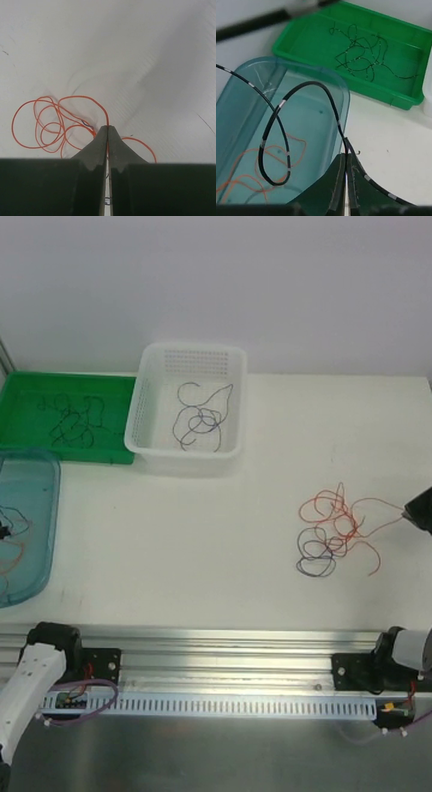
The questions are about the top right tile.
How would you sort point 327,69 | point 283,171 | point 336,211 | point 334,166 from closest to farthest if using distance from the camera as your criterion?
point 336,211
point 334,166
point 283,171
point 327,69

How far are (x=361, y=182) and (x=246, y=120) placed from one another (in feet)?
1.727

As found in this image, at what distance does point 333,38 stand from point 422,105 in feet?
1.008

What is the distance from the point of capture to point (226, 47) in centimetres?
51.2

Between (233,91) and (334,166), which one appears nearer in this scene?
(334,166)

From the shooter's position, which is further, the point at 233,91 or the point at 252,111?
the point at 252,111

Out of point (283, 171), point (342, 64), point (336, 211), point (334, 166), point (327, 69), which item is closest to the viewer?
point (336, 211)

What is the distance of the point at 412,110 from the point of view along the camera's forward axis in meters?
0.621

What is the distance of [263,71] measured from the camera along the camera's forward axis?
0.599 m

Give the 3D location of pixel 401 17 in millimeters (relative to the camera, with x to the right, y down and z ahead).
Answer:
(229, -270, 770)

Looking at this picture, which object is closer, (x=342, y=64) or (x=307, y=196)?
(x=307, y=196)

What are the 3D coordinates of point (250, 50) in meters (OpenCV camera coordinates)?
(-0.167, -0.126, 0.601)

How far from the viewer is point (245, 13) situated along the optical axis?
53.9 centimetres

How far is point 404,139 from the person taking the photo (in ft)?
1.894

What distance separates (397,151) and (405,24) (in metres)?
0.351

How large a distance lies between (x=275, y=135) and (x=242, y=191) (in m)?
0.134

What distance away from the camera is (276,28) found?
692 millimetres

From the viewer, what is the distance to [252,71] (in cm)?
58.4

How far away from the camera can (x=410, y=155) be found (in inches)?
21.95

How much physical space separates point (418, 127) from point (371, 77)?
176 millimetres

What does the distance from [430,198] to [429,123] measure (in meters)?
0.183

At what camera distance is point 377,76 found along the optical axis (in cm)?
66.6

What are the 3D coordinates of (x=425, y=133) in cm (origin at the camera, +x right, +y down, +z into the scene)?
(23.6, 6.2, 58.7)
